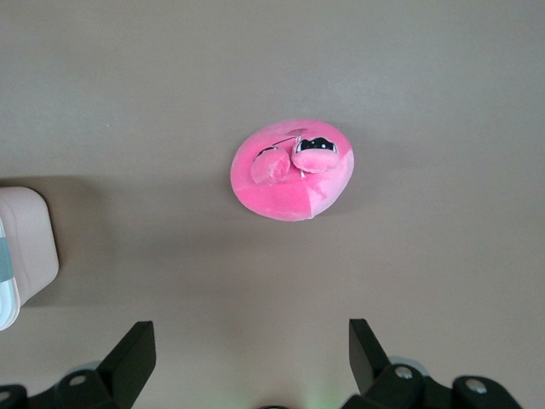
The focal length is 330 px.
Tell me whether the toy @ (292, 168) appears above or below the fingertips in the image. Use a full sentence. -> The toy @ (292, 168) appears above the fingertips in the image.
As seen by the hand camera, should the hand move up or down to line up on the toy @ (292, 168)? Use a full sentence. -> For the jaws to point directly at the toy @ (292, 168), the camera frame direction is up.
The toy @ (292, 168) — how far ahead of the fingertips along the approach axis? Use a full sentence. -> To be level with the toy @ (292, 168), the gripper must still advance 264 millimetres.
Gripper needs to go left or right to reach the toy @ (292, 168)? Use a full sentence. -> Relative to the gripper, the toy @ (292, 168) is on the right.
